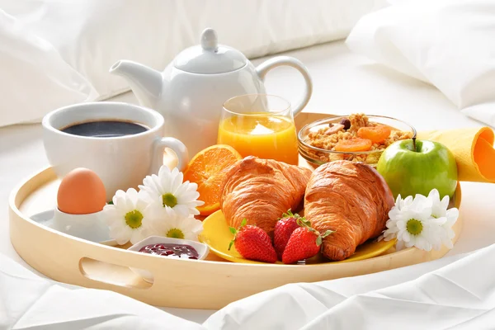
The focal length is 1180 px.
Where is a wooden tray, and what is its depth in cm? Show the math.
Location: (167, 271)
Edge pixels: (12, 242), (441, 255)
Apparent size = √((441 - 12)² + (255 - 242)²) = 429 px
Actual size ≈ 37.3 cm
Depth = focal length · actual size / apparent size = 1180 · 37.3 / 429 = 102.6 cm
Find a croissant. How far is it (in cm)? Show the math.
Location: (346, 205)
Edge pixels: (341, 259), (351, 162)
Apparent size = √((351 - 341)² + (259 - 162)²) = 98 px
Actual size ≈ 8.8 cm
Depth = focal length · actual size / apparent size = 1180 · 8.8 / 98 = 106.0 cm
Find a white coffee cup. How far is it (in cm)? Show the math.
Location: (110, 151)
Edge pixels: (44, 136), (187, 154)
Apparent size = √((187 - 44)² + (154 - 136)²) = 144 px
Actual size ≈ 14.1 cm
Depth = focal length · actual size / apparent size = 1180 · 14.1 / 144 = 115.5 cm
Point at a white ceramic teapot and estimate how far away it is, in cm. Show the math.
Location: (202, 87)
Edge pixels: (136, 96), (306, 72)
Apparent size = √((306 - 136)² + (96 - 72)²) = 172 px
Actual size ≈ 18.2 cm
Depth = focal length · actual size / apparent size = 1180 · 18.2 / 172 = 124.9 cm
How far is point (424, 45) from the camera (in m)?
1.593
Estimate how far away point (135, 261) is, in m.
1.015
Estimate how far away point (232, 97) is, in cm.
123.9
